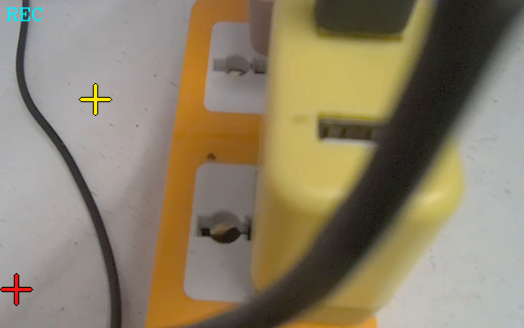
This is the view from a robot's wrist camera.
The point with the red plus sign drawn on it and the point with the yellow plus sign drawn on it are 73 mm apart.
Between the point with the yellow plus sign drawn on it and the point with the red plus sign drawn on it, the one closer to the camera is the point with the red plus sign drawn on it.
